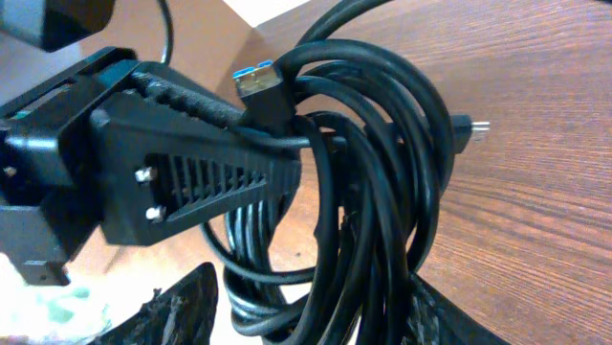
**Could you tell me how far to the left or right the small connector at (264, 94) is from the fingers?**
13mm left

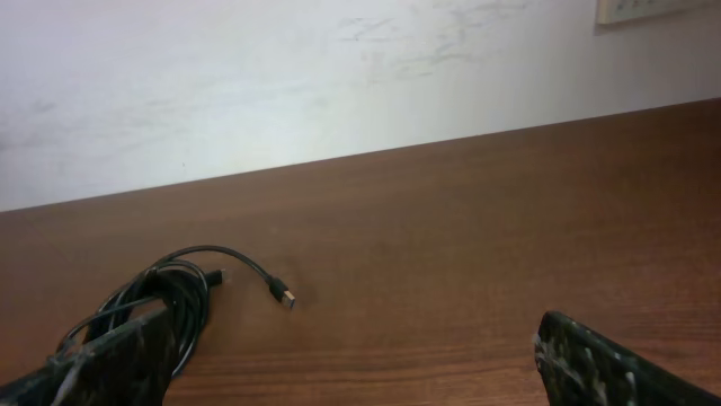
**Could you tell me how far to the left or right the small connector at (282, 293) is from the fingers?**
74mm left

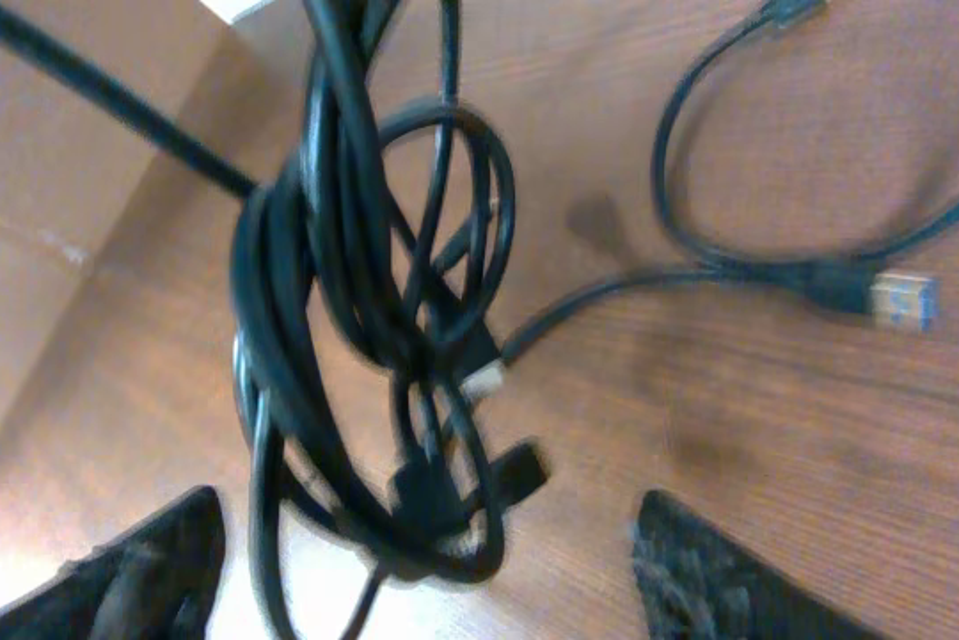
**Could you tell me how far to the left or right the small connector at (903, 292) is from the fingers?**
145mm right

